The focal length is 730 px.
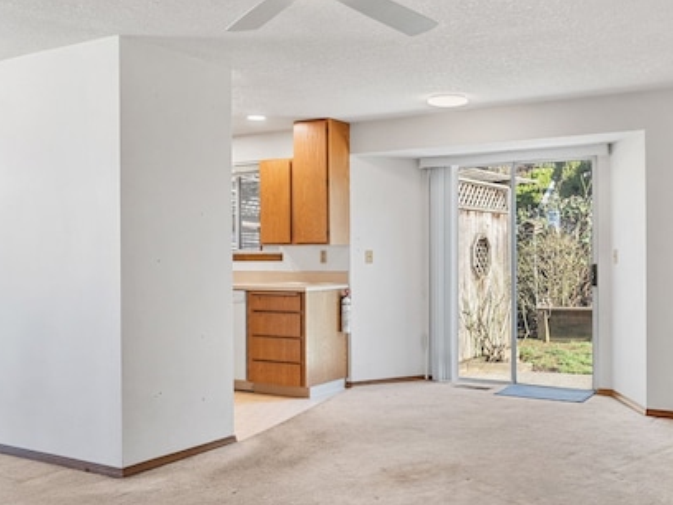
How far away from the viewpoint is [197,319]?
4.31 m

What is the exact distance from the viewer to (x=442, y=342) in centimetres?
645

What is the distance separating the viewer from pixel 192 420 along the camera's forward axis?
13.9 ft

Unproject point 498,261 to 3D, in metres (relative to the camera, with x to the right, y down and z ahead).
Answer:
(1.42, 0.08, 6.31)

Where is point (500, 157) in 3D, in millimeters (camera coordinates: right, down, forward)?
(1366, -790, 6008)

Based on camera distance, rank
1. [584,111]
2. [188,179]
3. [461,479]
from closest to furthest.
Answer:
[461,479], [188,179], [584,111]

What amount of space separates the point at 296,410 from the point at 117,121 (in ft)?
8.26

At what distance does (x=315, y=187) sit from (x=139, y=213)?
242 centimetres

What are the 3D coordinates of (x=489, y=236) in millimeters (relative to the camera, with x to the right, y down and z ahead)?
(1356, -139, 6425)

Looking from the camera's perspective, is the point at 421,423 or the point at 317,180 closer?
the point at 421,423

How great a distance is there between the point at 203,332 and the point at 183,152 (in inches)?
40.7

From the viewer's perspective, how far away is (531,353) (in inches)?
241

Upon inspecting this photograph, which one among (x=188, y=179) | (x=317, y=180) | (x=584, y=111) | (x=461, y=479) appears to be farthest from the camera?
(x=317, y=180)

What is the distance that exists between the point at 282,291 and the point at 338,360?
31.2 inches

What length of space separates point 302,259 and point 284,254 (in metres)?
0.22

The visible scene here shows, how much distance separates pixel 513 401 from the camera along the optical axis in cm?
543

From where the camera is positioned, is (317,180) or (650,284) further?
(317,180)

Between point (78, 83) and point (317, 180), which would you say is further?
point (317, 180)

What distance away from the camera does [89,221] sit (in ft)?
13.0

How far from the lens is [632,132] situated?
16.2 ft

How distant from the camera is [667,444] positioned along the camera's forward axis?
4.07 m

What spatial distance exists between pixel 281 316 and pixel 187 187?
6.45ft

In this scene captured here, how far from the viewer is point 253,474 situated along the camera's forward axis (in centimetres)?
382
